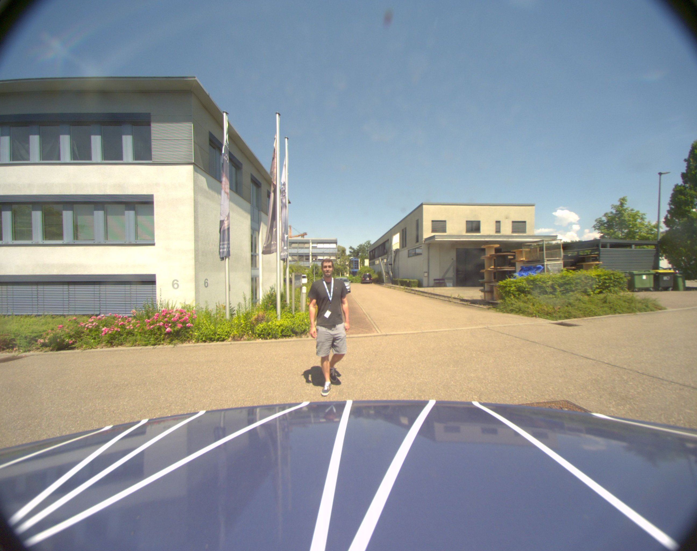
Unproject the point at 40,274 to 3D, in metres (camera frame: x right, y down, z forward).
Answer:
(-12.45, -0.14, 9.85)

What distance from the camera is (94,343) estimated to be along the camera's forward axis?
6.38m

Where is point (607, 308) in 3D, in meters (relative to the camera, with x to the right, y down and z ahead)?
(8.96, 1.05, 8.52)

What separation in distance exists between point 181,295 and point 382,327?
8.15m

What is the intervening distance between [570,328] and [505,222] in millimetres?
23267

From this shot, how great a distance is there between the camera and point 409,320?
8.94m

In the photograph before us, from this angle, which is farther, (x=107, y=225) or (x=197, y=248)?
(x=107, y=225)

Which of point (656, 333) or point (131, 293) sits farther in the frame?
point (131, 293)

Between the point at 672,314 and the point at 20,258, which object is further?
the point at 20,258

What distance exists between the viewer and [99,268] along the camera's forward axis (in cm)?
986

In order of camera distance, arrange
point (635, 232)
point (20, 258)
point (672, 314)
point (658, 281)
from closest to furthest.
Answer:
point (672, 314)
point (20, 258)
point (658, 281)
point (635, 232)

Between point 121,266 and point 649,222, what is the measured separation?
3796 cm

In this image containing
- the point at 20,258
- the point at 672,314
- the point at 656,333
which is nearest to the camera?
the point at 656,333

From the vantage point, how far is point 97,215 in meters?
9.95

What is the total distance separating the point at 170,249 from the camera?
980 centimetres

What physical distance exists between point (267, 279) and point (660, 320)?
64.2 ft

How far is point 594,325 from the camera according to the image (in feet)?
24.2

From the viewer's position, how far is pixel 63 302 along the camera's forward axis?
9959mm

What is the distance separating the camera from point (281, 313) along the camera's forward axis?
24.5 feet

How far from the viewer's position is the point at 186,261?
9827 mm

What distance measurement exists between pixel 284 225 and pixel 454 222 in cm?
2290

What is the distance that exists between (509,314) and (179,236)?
43.3 ft

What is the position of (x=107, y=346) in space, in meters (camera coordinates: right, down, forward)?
(-6.14, 1.72, 6.20)
